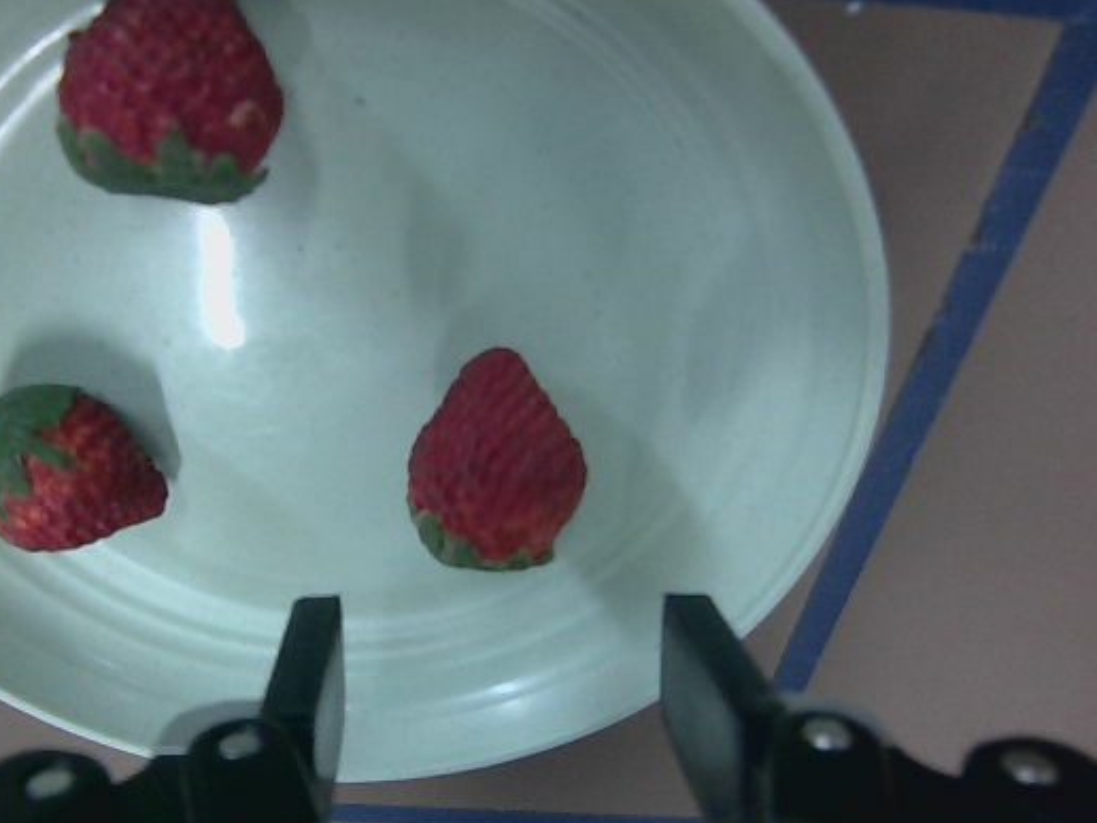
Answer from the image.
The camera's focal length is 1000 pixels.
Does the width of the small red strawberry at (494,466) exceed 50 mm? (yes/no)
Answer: No.
